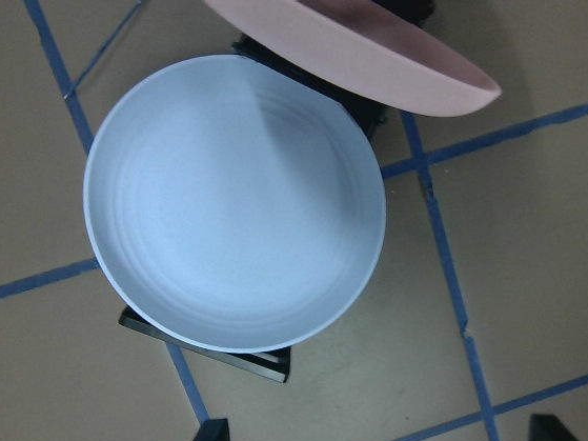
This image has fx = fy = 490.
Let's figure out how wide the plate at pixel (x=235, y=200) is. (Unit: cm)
~20 centimetres
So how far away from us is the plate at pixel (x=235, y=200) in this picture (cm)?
~35 centimetres
